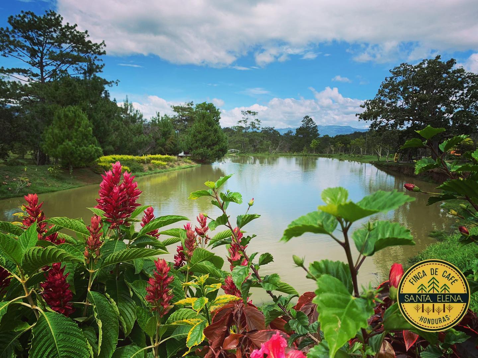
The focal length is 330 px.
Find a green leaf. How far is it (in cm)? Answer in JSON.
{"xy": [130, 255], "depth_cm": 70.1}
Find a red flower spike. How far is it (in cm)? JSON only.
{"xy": [117, 196], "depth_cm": 79.2}
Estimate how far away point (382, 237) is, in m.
0.327
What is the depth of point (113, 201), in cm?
79.2
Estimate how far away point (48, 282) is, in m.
0.676
